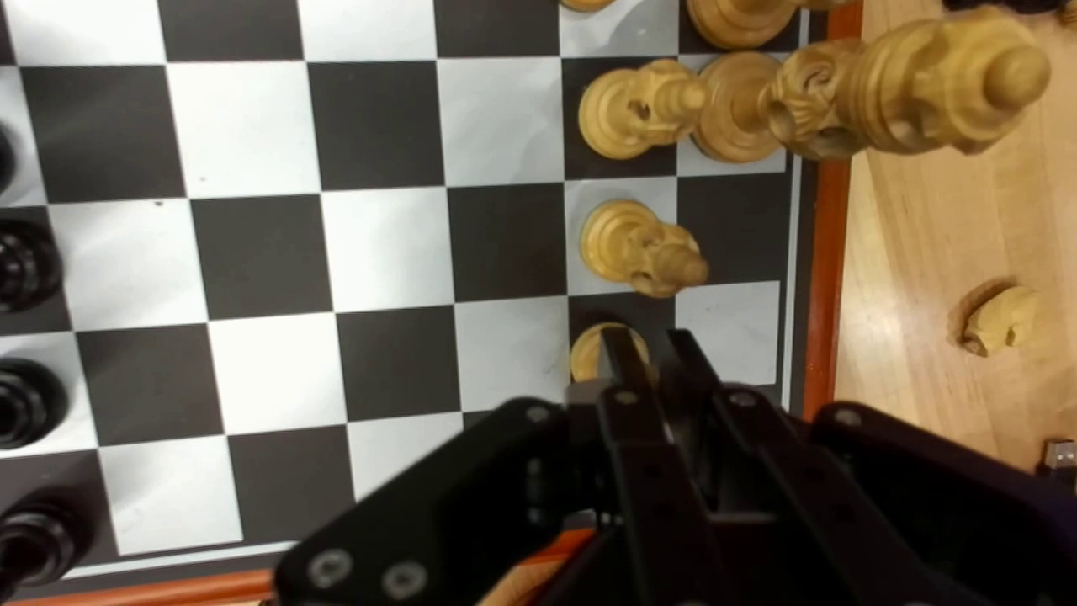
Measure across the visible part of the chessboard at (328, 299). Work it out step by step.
Real size ≈ 25.7 cm
Endpoints: (50, 299), (806, 299)
Size in pixels = 806 − 50 = 756 px
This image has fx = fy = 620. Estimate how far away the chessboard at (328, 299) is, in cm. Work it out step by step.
Depth = focal length × real size / size in pixels = 620 × 25.7 / 756 = 21.1 cm
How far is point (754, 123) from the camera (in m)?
0.196
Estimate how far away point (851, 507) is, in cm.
8.8
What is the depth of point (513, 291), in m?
0.217
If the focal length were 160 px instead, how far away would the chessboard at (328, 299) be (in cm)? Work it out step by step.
Depth = focal length × real size / size in pixels = 160 × 25.7 / 756 = 5.4 cm
